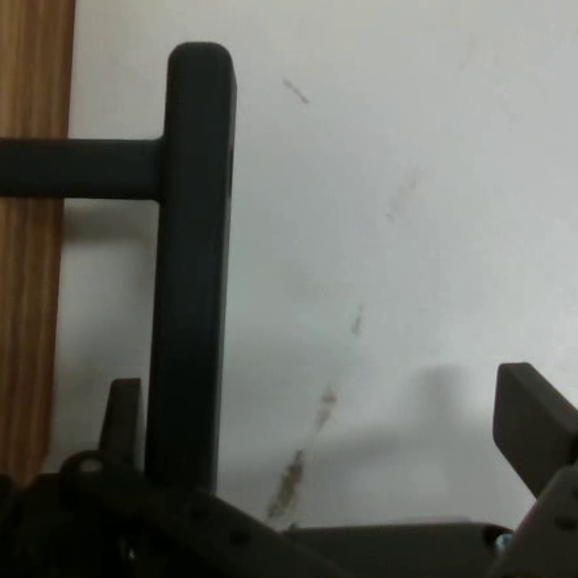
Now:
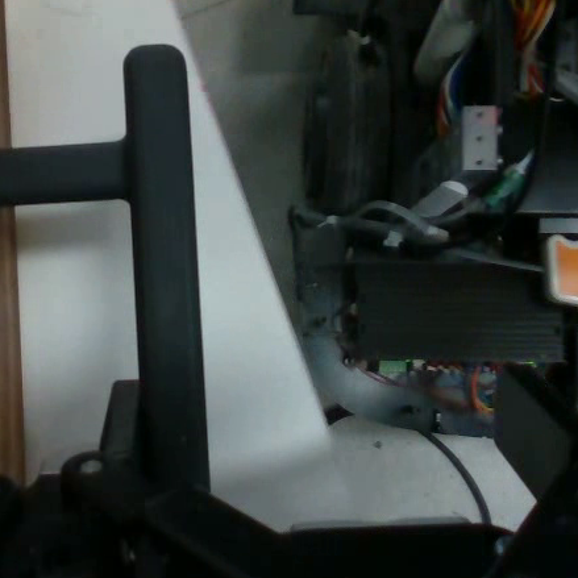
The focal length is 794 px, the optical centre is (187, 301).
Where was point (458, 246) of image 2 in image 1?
out of view
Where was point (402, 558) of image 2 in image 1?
on the gripper
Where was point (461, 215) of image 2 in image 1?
out of view
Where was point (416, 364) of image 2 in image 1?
out of view
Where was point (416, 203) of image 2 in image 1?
out of view
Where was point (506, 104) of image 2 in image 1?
out of view
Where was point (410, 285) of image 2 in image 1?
out of view
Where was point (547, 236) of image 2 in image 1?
out of view
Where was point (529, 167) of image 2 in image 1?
out of view
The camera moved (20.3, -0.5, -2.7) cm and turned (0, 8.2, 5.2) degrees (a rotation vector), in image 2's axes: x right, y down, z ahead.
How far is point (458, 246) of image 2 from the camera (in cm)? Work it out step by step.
In image 1: out of view, so can't triangulate
Depth ≈ 59.3 cm
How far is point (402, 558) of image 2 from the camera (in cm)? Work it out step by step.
In image 1: it moves with the camera, so can't triangulate
Depth ≈ 10.8 cm
